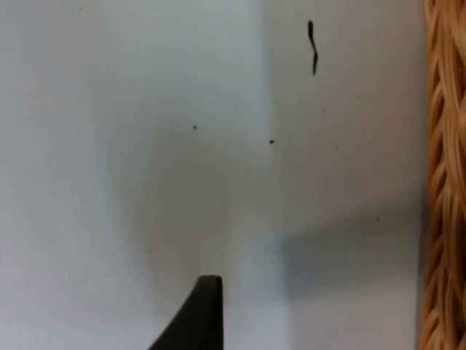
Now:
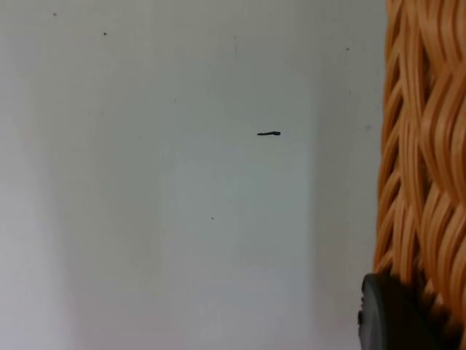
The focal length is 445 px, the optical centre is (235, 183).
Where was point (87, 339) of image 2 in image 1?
out of view
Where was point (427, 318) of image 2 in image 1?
on the gripper
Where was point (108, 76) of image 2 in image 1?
[278, 204]
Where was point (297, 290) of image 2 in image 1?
out of view
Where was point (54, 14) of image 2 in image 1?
[196, 125]
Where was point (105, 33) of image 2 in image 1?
[272, 141]
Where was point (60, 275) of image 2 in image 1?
out of view
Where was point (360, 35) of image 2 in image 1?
out of view
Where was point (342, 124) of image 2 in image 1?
out of view
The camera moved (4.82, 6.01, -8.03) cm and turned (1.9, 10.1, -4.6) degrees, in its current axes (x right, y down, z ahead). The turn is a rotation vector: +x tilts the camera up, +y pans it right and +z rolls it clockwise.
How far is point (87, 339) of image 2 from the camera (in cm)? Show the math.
Same point in image 1: out of view, so can't triangulate
Depth by eye ~ 23.6 cm
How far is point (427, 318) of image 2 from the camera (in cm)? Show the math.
Same point in image 1: it moves with the camera, so can't triangulate
Depth by eye ~ 9.9 cm
